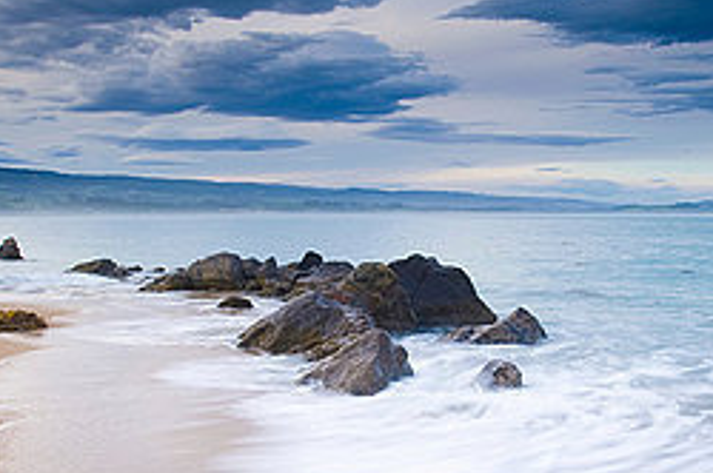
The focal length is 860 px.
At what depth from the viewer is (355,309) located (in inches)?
582

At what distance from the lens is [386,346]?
10772 millimetres

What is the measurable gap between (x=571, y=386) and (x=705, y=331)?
6.90m

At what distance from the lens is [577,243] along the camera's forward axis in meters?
58.7

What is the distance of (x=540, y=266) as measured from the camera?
1439 inches

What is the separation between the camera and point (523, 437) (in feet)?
25.8

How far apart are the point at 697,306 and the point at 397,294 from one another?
29.2ft

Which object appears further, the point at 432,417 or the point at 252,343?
the point at 252,343

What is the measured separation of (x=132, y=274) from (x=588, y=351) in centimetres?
2011

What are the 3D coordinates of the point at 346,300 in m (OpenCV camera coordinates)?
(-0.13, 1.19, 15.55)

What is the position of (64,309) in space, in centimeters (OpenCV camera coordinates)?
(-636, 169, 1996)

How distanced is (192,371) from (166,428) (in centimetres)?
329

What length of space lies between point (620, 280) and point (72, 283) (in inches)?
690

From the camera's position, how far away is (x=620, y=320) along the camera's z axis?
17828 millimetres

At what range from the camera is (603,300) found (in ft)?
72.9

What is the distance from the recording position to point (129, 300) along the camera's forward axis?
21.9 metres

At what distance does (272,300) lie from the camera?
21.9m

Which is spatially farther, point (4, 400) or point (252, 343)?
point (252, 343)

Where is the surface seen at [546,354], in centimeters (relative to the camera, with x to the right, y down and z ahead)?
(296, 185, 1306)

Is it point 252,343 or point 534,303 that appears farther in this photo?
point 534,303

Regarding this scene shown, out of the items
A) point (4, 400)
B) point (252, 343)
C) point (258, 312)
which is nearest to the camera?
point (4, 400)

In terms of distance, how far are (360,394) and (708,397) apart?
13.3ft

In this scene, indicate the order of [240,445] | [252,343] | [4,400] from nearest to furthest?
[240,445]
[4,400]
[252,343]
